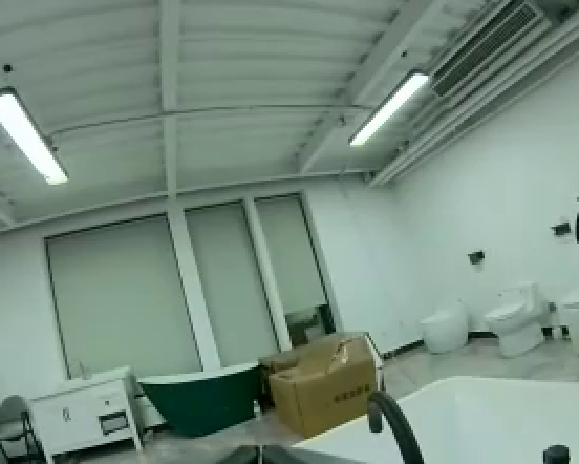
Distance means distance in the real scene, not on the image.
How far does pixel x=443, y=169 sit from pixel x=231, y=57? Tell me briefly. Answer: They're about 10 feet apart.
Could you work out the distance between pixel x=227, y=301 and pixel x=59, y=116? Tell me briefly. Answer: My estimate is 9 feet.
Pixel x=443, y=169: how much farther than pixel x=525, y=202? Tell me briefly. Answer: 3 feet more distance.
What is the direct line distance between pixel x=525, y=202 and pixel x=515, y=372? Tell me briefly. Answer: Just about 6 feet.
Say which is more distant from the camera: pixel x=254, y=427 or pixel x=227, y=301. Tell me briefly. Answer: The farther one is pixel x=227, y=301.
